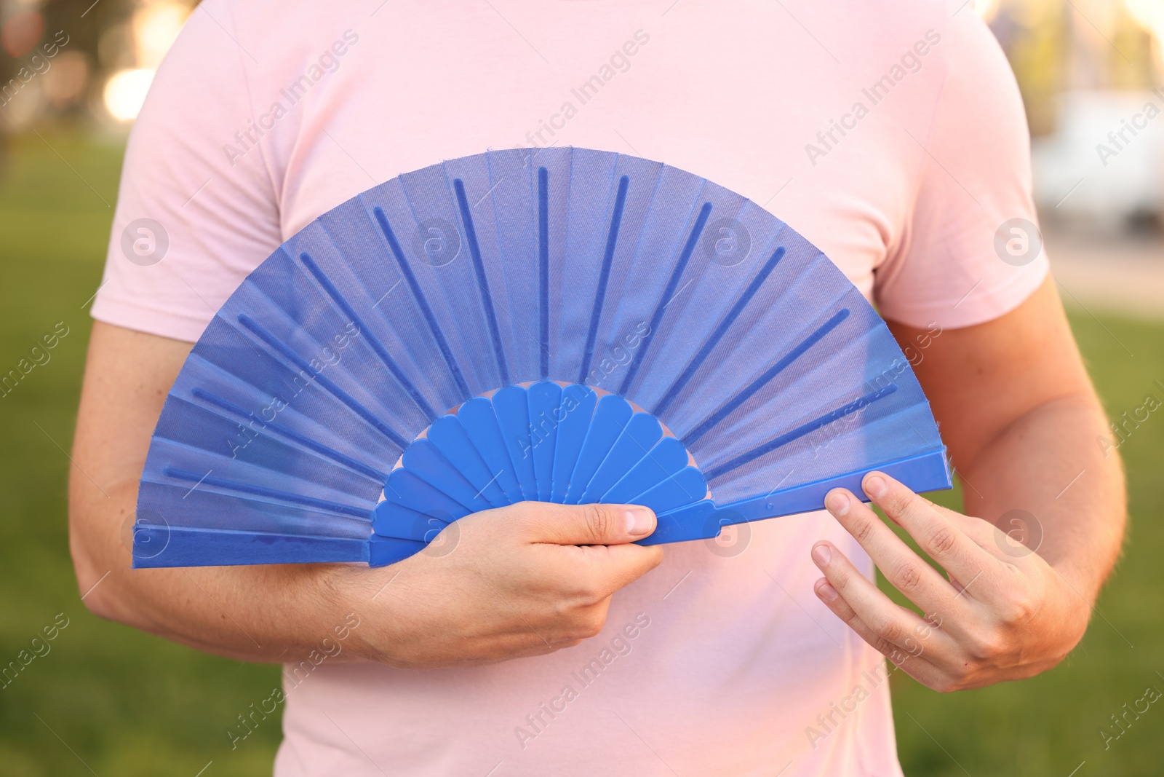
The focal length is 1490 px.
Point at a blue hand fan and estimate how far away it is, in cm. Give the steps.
Location: (524, 369)
Endpoints: (163, 410), (885, 328)
Size in the image = √((885 − 163)² + (410 − 328)²) = 727 px
Physical size ≈ 37.0 cm
Distance from the camera = focal length × physical size ÷ size in the image = 1490 × 37.0 ÷ 727 = 75.8 cm
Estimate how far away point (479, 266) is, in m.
0.76
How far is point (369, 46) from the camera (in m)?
0.77
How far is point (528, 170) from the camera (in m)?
0.75
